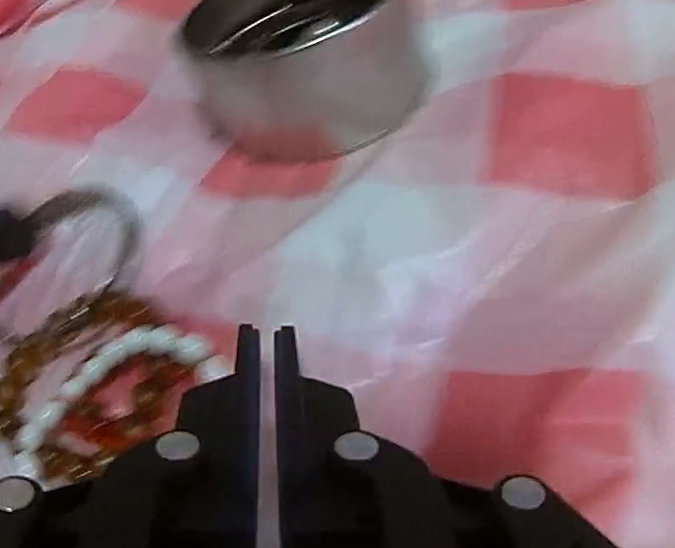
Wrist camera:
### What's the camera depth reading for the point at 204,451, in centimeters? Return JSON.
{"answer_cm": 8.1}

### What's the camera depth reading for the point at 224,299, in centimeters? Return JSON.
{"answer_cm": 16.5}

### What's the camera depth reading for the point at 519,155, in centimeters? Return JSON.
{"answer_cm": 15.6}

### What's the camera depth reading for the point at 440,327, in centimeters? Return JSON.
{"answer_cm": 14.1}

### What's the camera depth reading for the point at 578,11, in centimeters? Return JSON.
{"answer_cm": 18.6}

